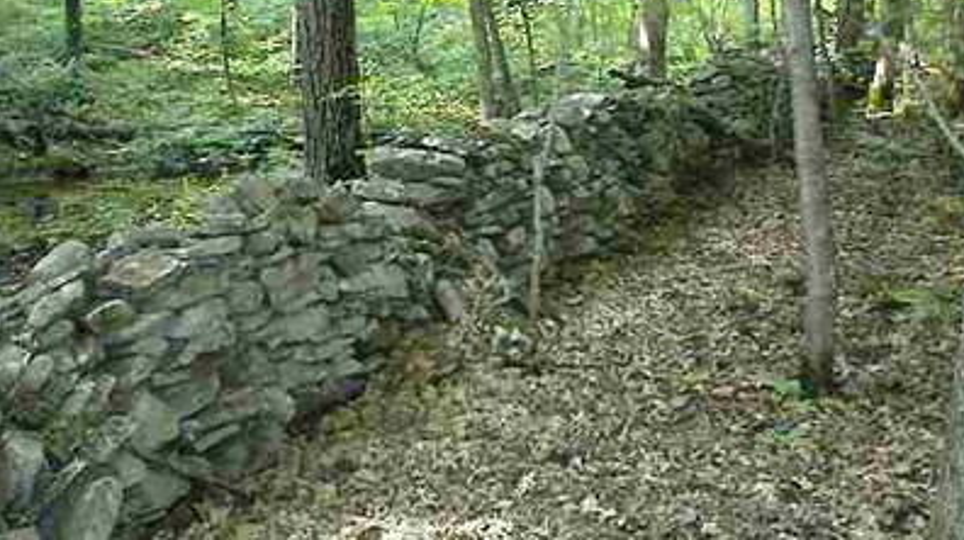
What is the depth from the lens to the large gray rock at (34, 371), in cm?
359.4
